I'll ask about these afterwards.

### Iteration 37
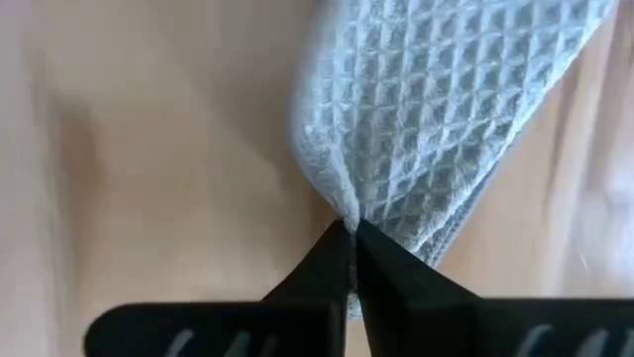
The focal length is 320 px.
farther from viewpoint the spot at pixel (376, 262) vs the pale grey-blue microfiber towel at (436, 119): pale grey-blue microfiber towel at (436, 119)
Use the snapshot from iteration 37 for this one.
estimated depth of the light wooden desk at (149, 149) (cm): 10.2

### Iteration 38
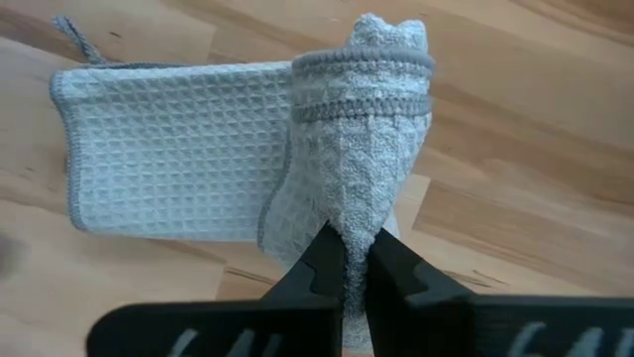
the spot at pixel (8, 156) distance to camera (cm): 19.8
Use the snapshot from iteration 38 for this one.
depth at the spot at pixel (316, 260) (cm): 7.6

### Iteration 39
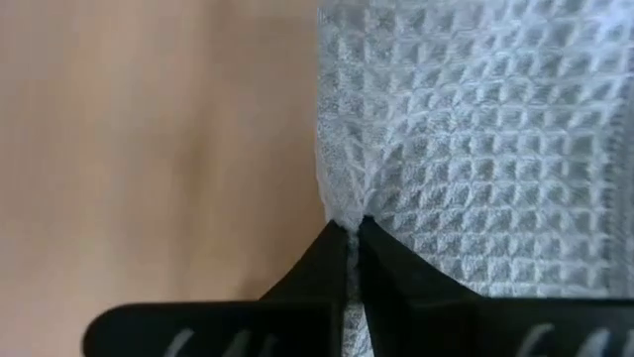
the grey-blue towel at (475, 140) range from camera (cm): 11.6
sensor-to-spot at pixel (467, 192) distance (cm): 11.7
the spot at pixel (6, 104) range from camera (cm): 10.5
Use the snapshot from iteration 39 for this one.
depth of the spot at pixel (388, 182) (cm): 11.5
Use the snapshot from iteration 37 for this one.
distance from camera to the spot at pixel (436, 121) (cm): 10.0
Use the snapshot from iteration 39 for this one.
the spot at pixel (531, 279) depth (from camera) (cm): 11.8
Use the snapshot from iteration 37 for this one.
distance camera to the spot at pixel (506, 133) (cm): 10.1
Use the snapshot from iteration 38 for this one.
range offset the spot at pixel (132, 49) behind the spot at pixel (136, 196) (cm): 2.5
